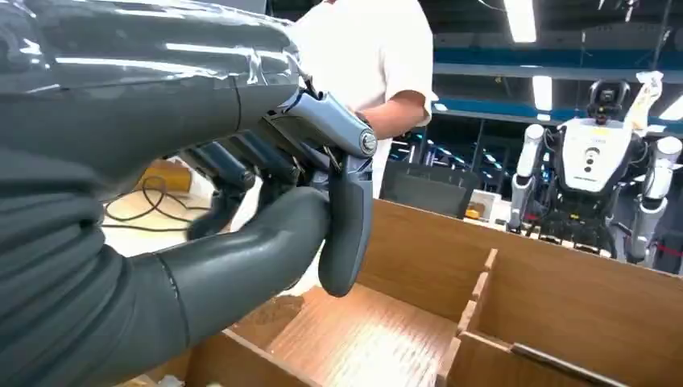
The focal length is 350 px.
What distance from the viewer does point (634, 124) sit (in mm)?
1644

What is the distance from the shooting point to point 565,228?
183.3 cm

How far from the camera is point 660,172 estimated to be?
1594mm

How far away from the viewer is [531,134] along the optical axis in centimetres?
192.4

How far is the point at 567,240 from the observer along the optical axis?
6.100 ft
